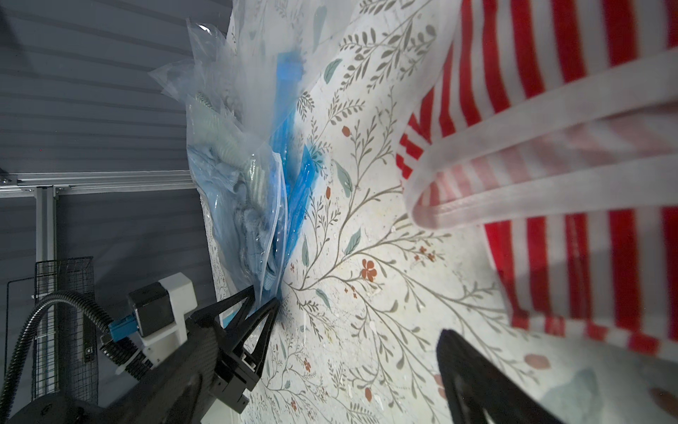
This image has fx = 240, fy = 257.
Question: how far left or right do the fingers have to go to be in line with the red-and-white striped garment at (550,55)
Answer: From here, 7.1 cm to the right.

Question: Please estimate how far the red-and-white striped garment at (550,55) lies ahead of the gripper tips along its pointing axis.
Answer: Approx. 2.7 cm.

